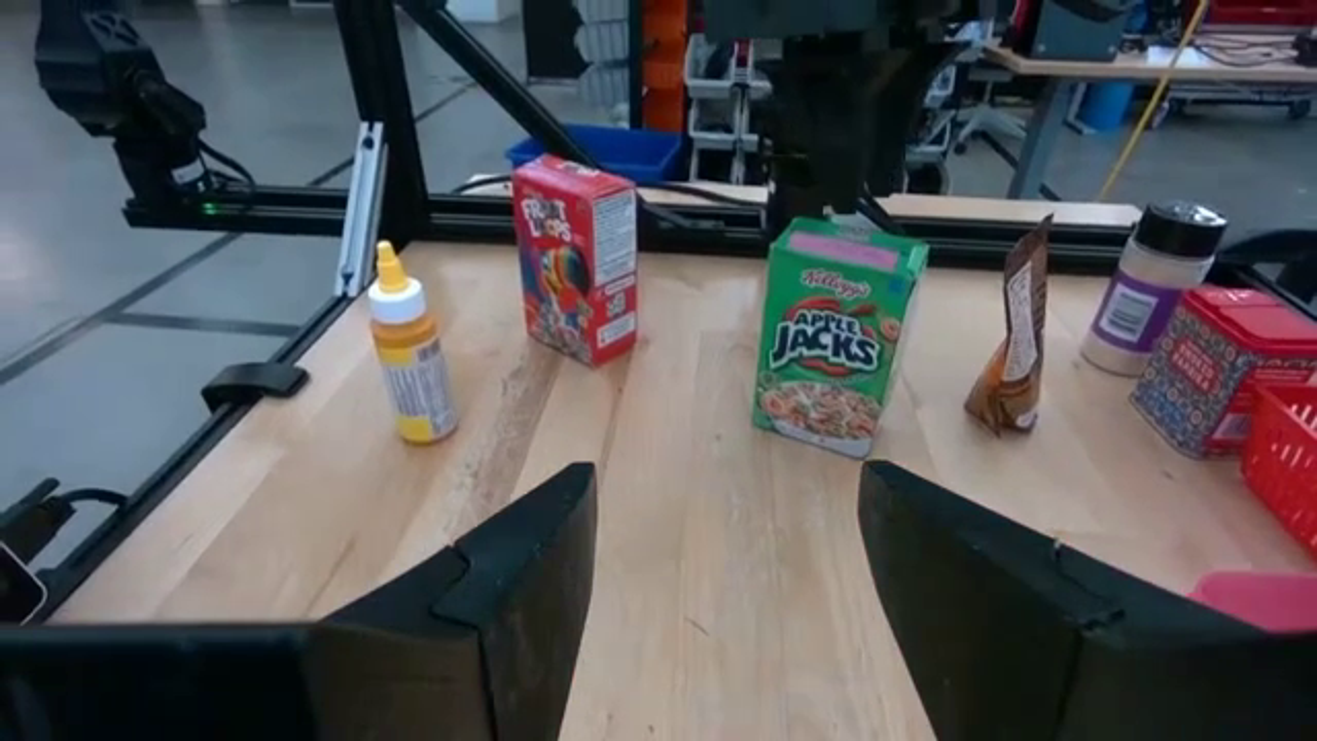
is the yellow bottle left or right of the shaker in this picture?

left

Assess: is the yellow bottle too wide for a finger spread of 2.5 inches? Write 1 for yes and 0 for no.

0

